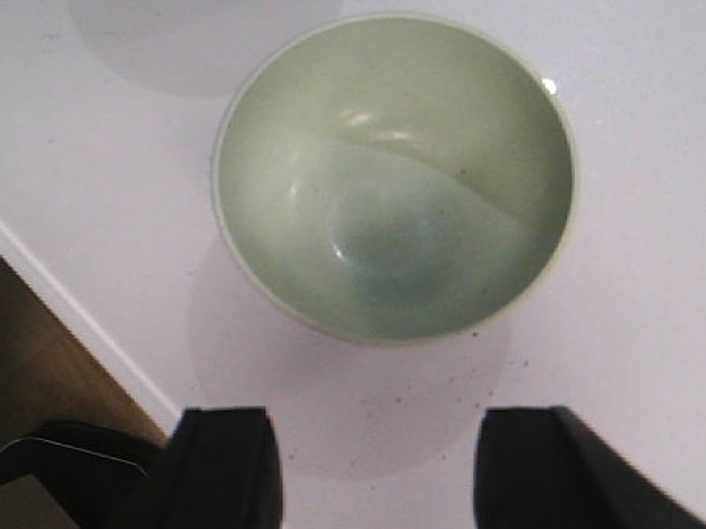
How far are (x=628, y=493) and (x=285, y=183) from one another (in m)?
0.24

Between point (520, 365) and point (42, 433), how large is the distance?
2.994 feet

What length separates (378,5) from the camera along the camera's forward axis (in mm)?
371

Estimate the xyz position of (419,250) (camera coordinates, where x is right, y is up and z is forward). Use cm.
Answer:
(2.8, 0.6, 31.9)

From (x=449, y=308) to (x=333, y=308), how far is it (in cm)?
4.5

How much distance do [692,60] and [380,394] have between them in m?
0.21

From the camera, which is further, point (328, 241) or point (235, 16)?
point (235, 16)

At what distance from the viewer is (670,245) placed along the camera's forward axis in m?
0.33

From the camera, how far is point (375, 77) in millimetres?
311

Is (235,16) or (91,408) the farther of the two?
(91,408)

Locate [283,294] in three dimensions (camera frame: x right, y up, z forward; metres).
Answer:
(-0.025, -0.011, 0.274)

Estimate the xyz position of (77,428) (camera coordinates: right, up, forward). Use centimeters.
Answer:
(-39.2, -23.3, 110.4)

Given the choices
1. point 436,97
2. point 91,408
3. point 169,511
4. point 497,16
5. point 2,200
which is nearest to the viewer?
point 169,511

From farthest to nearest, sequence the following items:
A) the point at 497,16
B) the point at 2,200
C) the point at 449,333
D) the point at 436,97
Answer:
the point at 497,16 → the point at 2,200 → the point at 436,97 → the point at 449,333

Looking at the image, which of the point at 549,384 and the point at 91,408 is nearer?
the point at 549,384

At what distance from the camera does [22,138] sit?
352 mm

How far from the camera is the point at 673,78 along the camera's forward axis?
358mm

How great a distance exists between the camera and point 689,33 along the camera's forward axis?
1.198 feet

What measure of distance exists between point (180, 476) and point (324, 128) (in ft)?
0.78

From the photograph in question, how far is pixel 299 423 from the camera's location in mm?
312

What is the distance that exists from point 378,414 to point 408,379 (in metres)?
0.02

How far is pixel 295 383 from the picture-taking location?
1.039 feet

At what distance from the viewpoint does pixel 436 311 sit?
0.981 feet
